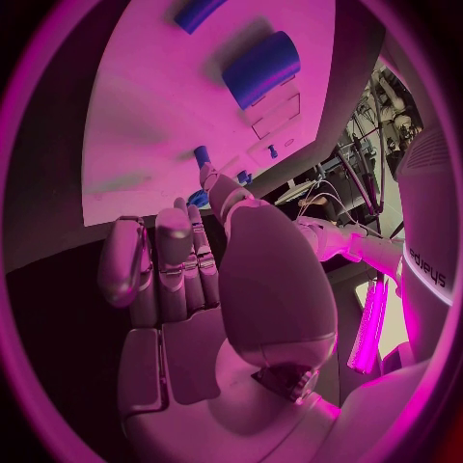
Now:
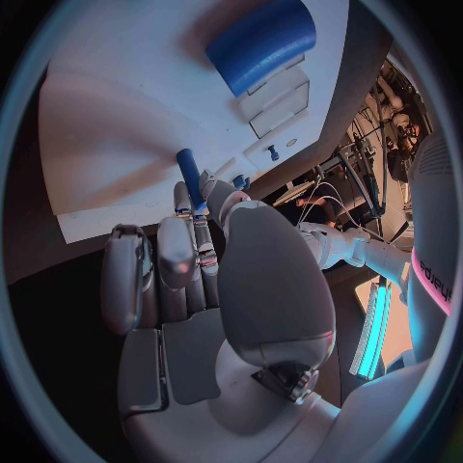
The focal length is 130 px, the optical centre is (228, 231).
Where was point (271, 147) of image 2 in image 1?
[271, 146]
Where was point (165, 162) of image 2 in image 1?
[184, 156]
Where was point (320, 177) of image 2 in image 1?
[321, 176]
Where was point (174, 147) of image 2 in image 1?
[192, 143]
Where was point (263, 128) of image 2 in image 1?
[263, 131]
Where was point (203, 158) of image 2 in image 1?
[215, 155]
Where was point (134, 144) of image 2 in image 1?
[162, 139]
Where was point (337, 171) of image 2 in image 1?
[338, 171]
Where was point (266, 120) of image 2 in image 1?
[266, 124]
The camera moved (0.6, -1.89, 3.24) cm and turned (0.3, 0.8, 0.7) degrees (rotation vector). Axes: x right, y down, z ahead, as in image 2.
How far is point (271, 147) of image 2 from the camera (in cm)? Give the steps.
Match in image 1: (271, 146)
Lens distortion: too large to triangulate
Depth by eye ≈ 19.6 cm
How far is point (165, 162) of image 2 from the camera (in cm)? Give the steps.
Match in image 1: (184, 156)
Lens distortion: too large to triangulate
Depth by eye ≈ 12.6 cm
